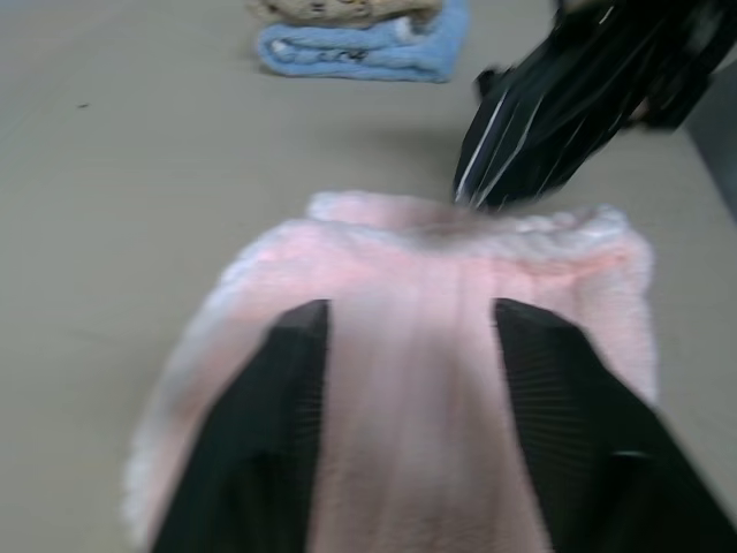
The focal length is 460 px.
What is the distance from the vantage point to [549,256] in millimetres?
162

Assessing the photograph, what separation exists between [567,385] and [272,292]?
100 millimetres

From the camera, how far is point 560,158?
0.119 metres

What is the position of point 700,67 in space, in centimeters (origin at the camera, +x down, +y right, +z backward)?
(-6.2, 9.8, -13.2)

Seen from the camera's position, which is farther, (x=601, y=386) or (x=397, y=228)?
(x=397, y=228)

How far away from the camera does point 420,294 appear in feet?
0.519

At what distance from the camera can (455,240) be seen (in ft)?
0.550

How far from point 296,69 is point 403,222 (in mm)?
267

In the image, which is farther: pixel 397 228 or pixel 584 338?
pixel 397 228

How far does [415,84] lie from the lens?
1.187ft

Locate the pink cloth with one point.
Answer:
(403, 391)

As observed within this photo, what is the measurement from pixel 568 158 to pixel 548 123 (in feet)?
0.037

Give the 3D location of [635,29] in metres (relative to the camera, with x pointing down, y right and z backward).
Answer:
(-0.068, 0.073, -0.122)

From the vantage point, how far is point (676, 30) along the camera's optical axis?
12.4cm

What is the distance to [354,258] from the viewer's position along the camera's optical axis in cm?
16.2

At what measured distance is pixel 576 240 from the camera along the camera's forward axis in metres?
0.164

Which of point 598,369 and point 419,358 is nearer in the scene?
point 598,369

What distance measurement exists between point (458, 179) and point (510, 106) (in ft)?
0.075
